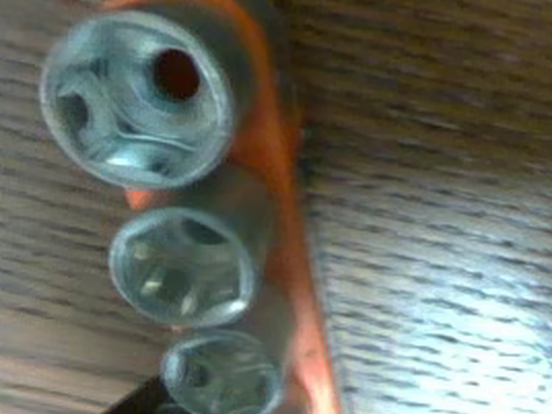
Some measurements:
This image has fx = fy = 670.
Query: Pixel [299, 349] is how far from the camera? Report lengths in centimeters.
Result: About 7.8 cm.
Query: Say which is more distant from the camera: pixel [153, 200] or pixel [365, 299].
Result: Pixel [365, 299].
Query: What is the true 3D distance from pixel [153, 200] to pixel [456, 95]? Report lengths in centimeters.
Result: About 3.6 cm.
Query: Depth of pixel [474, 227] from the viewer? Report lengths in centimeters.
Result: About 8.2 cm.
Query: What depth does the camera see pixel [456, 95] at? Report lengths in centimeters.
Result: About 7.5 cm.
Query: How far away from the viewer does pixel [528, 268] sit? Report lengths in centimeters.
Result: About 8.4 cm.
Query: Depth of pixel [332, 314] from the viewer? Report lengths in centimeters.
Result: About 9.2 cm.
